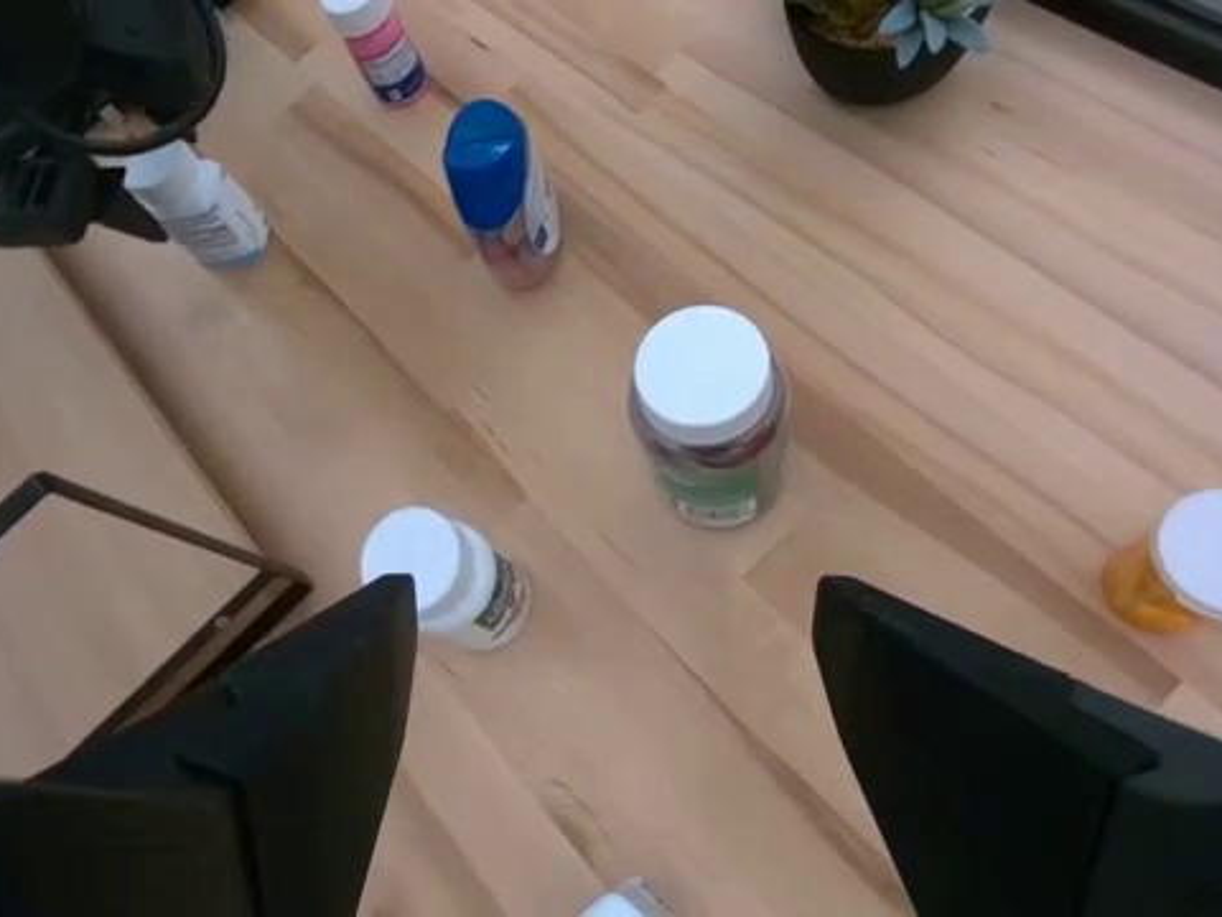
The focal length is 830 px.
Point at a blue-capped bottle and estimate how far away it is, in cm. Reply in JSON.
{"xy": [497, 179], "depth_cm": 39.7}
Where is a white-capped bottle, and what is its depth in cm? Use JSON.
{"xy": [182, 187], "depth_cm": 47.2}
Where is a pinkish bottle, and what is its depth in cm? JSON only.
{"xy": [367, 42], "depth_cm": 49.8}
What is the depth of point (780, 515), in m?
0.394
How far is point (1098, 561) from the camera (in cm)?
35.3
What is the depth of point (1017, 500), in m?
0.370
